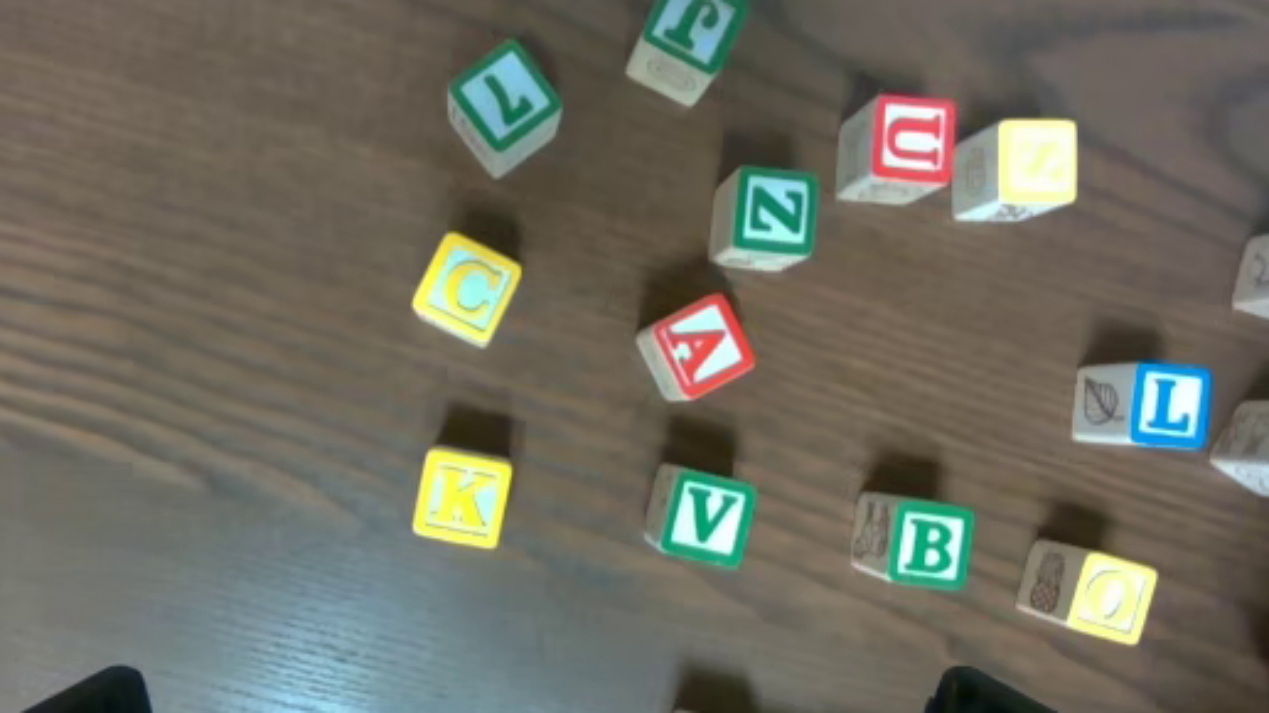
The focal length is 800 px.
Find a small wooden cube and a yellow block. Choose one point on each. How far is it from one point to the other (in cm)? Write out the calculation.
Small wooden cube: pixel (1014, 183), depth ≈ 28.8 cm
Yellow block: pixel (473, 276), depth ≈ 27.6 cm
Gap in the image plane ≈ 19.9 cm
Depth gap = 28.8 − 27.6 = 1.2 cm
Straight-line distance = √(gap in the image plane² + depth gap²) = √(19.9² + 1.2²) = 19.9 cm
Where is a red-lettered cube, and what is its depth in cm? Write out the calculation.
Location: (692, 345)
Edge pixels: (653, 372), (741, 328)
Size in the image = √((741 − 653)² + (372 − 328)²) = 98 px
Real size ≈ 3.4 cm
Distance from the camera = focal length × real size ÷ size in the image = 800 × 3.4 ÷ 98 = 27.8 cm
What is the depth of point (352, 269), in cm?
30.3
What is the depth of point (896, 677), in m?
0.32
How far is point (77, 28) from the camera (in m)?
0.29
